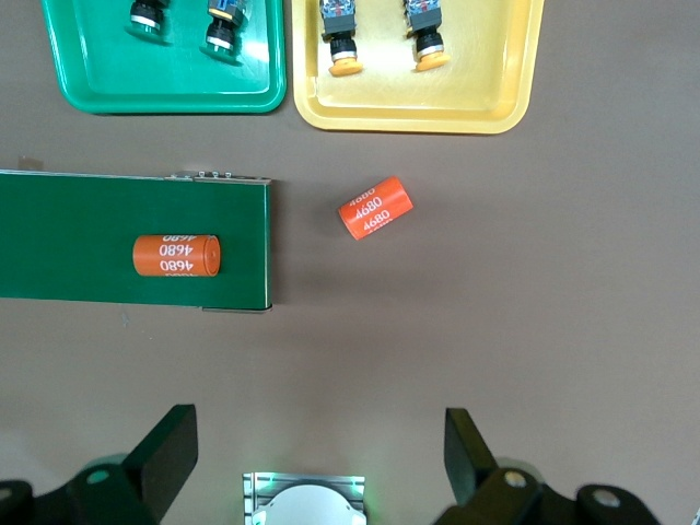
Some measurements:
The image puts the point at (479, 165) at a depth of 52.4 cm.
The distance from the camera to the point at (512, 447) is 66.8 cm.
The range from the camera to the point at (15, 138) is 50.9 cm.
